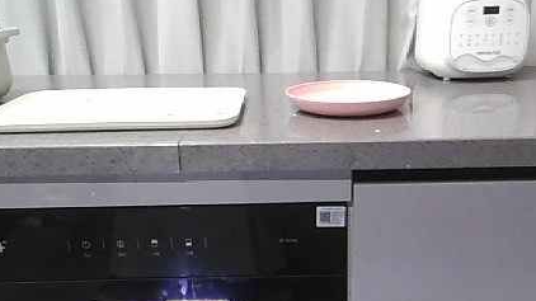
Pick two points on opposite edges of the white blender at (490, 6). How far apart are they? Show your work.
True span ≈ 20.8 cm
Edges: (418, 6), (529, 6)
Span in pixels = 529 − 418 = 111 px
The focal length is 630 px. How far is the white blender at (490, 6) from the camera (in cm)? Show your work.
Depth = focal length × true span ÷ span in pixels = 630 × 20.8 ÷ 111 = 118.1 cm
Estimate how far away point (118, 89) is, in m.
1.151
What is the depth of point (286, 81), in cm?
126.4
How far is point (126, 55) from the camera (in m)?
1.387
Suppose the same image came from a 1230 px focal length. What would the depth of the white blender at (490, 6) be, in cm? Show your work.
Depth = focal length × true span ÷ span in pixels = 1230 × 20.8 ÷ 111 = 230.5 cm
